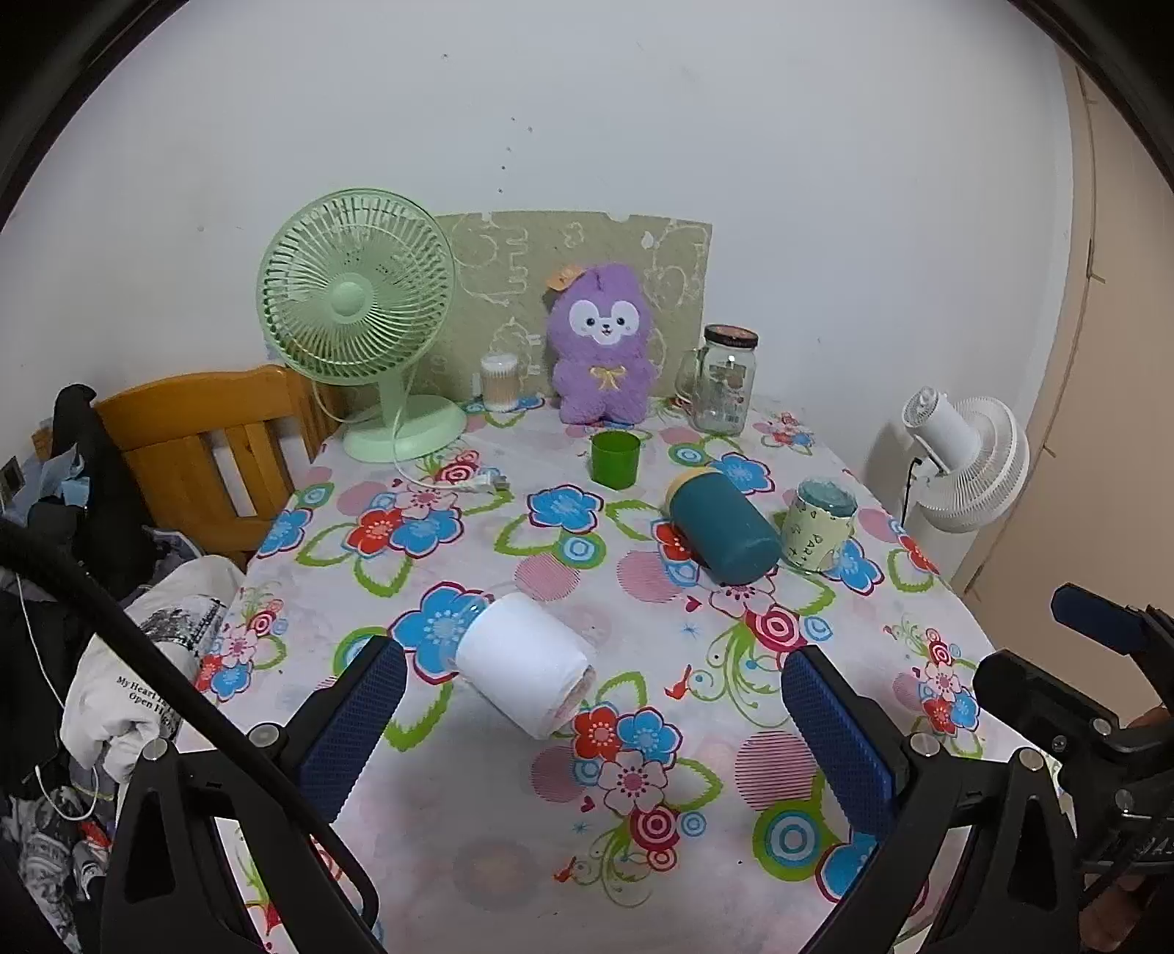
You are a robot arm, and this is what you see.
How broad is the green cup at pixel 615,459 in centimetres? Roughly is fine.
5
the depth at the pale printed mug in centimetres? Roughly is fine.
35
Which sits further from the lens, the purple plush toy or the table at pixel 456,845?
purple plush toy
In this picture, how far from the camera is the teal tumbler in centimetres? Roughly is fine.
35
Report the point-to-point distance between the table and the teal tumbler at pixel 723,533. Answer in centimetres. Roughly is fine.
29
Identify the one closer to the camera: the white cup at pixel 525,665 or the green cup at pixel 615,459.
white cup
